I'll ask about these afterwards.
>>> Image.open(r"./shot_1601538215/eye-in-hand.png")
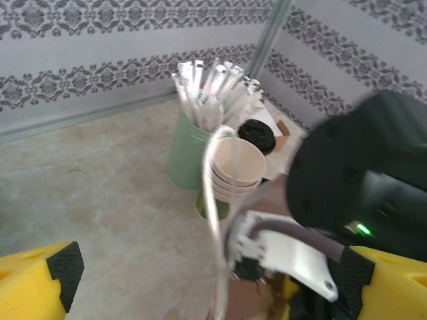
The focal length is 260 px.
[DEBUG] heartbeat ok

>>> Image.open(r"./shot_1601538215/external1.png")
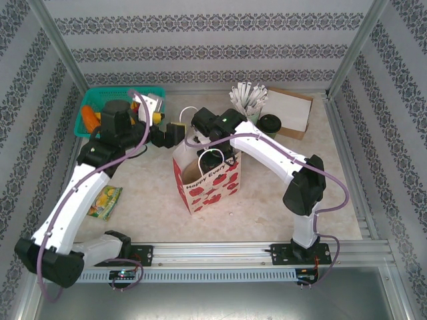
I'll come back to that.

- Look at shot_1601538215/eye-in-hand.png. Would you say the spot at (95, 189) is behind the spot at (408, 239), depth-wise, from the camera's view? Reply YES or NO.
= YES.
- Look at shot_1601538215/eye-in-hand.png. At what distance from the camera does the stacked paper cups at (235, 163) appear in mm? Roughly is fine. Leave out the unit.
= 437
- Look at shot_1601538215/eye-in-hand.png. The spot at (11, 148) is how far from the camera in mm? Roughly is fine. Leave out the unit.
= 478
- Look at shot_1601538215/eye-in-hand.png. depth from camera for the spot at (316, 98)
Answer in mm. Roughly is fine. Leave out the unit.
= 792
